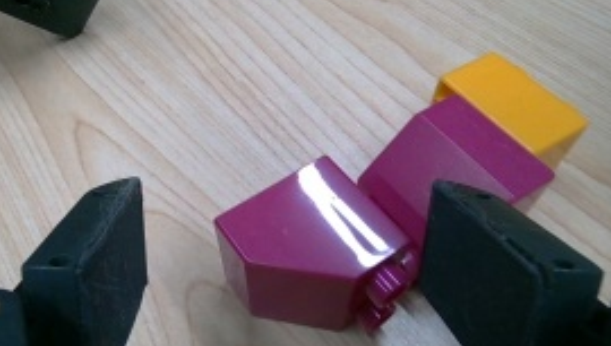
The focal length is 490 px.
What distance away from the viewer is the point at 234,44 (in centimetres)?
19.1

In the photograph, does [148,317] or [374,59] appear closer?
[148,317]

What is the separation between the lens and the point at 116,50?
0.614ft

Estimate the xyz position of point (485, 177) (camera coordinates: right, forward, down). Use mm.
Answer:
(39, 115, 1)

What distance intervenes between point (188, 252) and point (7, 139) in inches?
3.19

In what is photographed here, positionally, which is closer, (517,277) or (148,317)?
(517,277)

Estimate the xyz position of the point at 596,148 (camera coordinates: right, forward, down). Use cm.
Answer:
(8.9, 16.4, -0.7)

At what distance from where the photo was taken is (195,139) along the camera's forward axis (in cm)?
16.1

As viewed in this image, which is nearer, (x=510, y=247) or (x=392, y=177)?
(x=510, y=247)

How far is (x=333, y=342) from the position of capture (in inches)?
4.82

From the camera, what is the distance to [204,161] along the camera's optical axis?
156mm

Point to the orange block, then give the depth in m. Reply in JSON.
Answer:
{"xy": [517, 105], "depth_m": 0.130}

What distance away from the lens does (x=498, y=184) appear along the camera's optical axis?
11.3 centimetres

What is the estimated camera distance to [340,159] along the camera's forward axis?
0.158 meters

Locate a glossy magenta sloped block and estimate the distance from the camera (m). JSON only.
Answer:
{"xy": [304, 238], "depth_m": 0.104}

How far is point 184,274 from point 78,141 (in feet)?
0.213

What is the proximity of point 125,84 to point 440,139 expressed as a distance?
0.114m

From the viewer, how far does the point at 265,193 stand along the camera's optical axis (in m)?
0.111

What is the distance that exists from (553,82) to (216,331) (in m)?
0.141
